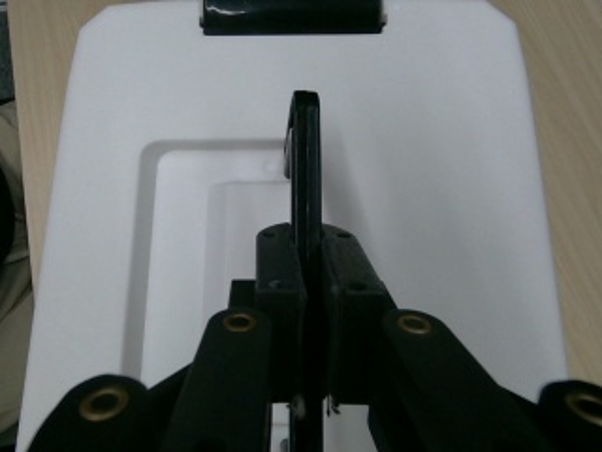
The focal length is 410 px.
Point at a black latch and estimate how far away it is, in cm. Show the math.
Location: (271, 23)
Opposite edges: (202, 17), (384, 17)
Size in pixels = 384 − 202 = 182 px
Physical size ≈ 6.5 cm
Depth = focal length × physical size ÷ size in pixels = 410 × 6.5 ÷ 182 = 14.6 cm
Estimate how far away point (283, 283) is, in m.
0.077
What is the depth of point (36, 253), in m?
0.331
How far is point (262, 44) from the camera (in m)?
0.155
